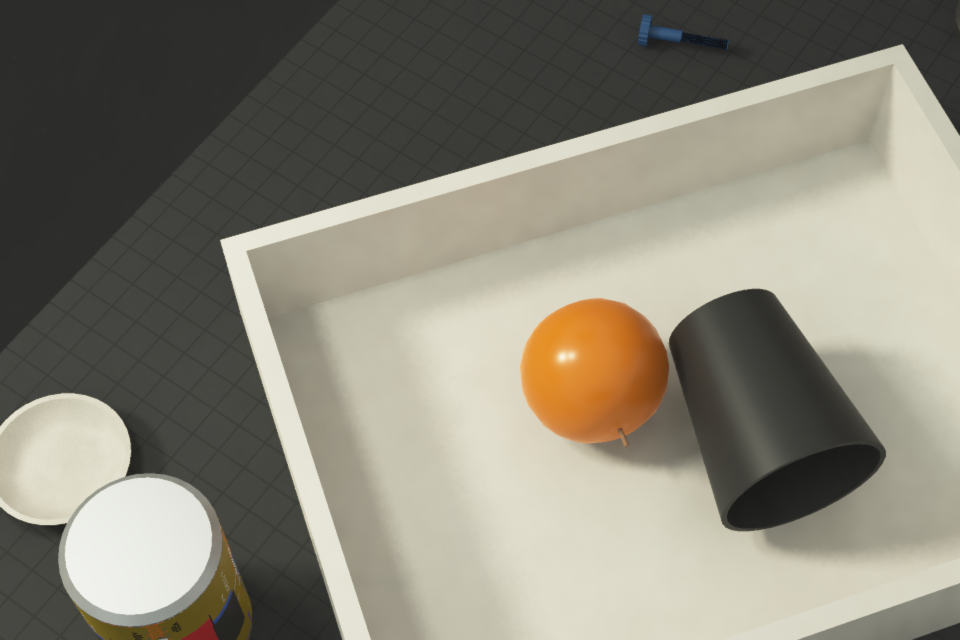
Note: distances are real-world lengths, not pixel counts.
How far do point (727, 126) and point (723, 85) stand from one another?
9.9 centimetres

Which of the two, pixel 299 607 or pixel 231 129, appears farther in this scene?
pixel 231 129

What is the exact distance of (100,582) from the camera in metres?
0.701

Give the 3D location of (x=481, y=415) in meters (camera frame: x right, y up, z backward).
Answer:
(0.001, -0.052, -0.860)

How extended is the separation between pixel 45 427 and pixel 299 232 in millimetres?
177

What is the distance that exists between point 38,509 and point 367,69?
341 millimetres

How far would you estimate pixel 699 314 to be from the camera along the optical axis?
31.89 inches

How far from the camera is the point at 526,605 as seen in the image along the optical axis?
80.6 centimetres

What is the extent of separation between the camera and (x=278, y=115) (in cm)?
96.9

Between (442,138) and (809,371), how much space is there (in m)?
0.290

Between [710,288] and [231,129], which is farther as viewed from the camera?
[231,129]

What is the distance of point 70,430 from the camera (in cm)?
85.7

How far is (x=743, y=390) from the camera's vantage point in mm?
778

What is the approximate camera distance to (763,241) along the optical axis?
0.915m

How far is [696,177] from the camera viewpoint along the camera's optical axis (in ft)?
3.020

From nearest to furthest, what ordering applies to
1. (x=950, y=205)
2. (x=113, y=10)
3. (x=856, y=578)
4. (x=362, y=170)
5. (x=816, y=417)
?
(x=816, y=417), (x=856, y=578), (x=950, y=205), (x=362, y=170), (x=113, y=10)

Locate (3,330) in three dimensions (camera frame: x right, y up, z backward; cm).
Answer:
(-41.7, -0.9, -137.6)
